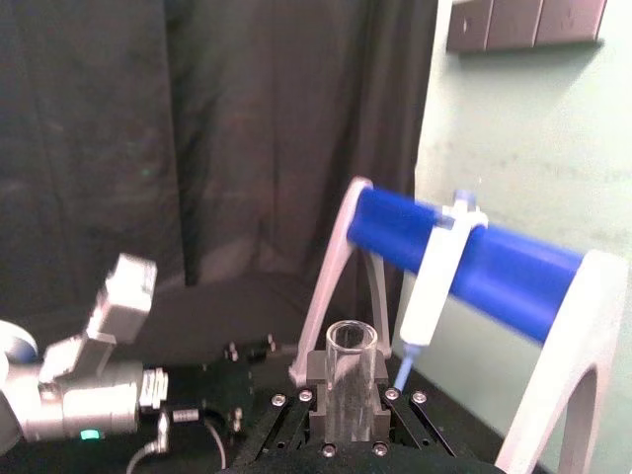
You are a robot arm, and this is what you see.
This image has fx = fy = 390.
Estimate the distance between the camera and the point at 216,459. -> 16.1 in
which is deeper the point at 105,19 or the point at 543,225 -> The point at 543,225
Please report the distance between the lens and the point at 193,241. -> 29.7 in
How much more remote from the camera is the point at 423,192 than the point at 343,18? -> 6.9 in
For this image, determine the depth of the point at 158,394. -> 13.0 in
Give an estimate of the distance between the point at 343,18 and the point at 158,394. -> 27.1 in
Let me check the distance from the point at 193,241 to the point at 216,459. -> 17.1 in
